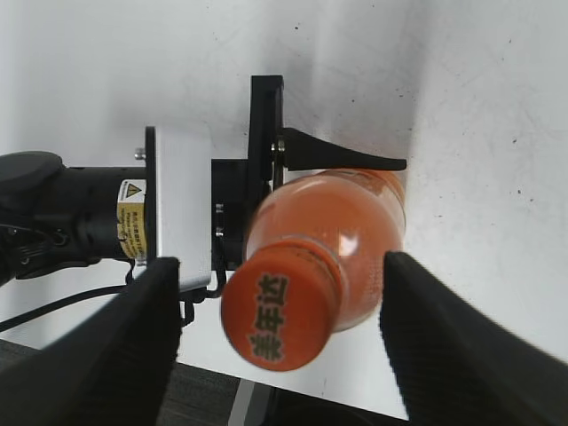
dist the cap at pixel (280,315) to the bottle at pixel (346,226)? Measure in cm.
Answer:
Straight-line distance, the cap at pixel (280,315) to the bottle at pixel (346,226): 4.8 centimeters.
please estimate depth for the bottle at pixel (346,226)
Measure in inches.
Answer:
In this image, the depth of the bottle at pixel (346,226) is roughly 5.7 inches.
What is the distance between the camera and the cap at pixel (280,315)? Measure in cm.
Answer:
The camera is separated from the cap at pixel (280,315) by 10.6 centimeters.
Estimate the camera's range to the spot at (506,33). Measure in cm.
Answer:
From the viewpoint of this photo, the spot at (506,33) is 29.6 centimeters away.
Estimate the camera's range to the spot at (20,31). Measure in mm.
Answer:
The camera sees the spot at (20,31) at a depth of 401 millimeters.
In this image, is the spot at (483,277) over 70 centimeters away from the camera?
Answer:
No
